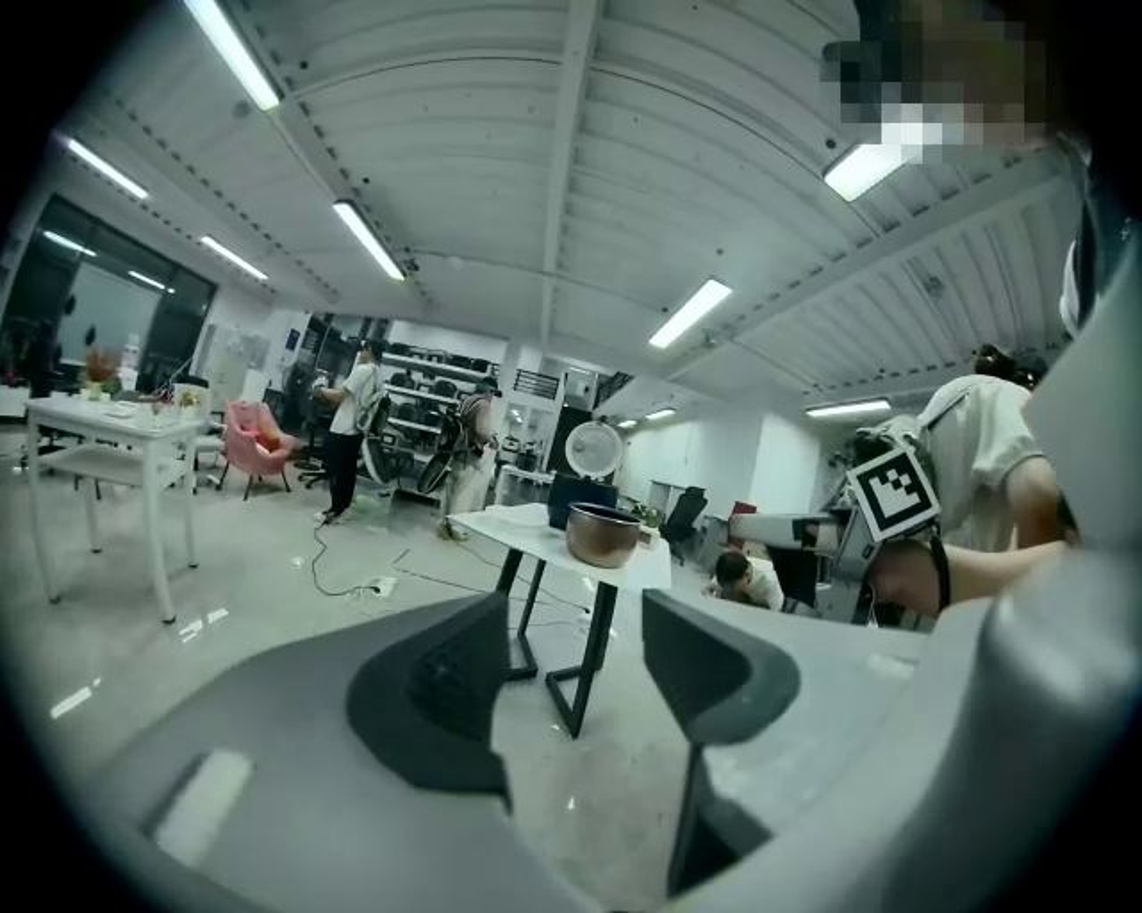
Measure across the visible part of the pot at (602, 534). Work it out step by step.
True span ~ 20.0 cm
Edges: (565, 527), (636, 545)
Span in pixels = sqrt((636 - 565)**2 + (545 - 527)**2) = 73 px
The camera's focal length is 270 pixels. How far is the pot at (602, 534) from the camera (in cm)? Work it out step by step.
Depth = focal length * true span / span in pixels = 270 * 20.0 / 73 = 74.0 cm
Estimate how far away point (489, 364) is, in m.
3.37
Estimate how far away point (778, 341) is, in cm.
246.4
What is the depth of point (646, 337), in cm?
338.7
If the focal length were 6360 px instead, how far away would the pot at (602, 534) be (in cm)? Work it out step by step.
Depth = focal length * true span / span in pixels = 6360 * 20.0 / 73 = 1742.5 cm
